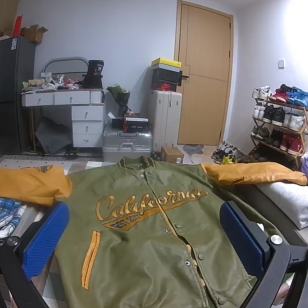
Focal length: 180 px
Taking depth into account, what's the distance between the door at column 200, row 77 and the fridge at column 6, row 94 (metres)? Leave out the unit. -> 2.43
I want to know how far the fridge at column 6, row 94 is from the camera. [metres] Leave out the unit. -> 1.37
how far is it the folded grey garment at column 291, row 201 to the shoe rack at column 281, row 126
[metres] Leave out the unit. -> 1.22
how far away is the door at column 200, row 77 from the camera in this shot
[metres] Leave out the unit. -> 2.21
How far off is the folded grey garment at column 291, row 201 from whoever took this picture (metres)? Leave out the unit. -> 0.41
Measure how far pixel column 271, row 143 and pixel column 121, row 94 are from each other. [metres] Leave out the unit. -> 1.63
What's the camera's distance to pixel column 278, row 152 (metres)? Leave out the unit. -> 1.43
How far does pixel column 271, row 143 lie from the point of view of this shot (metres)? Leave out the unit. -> 1.43
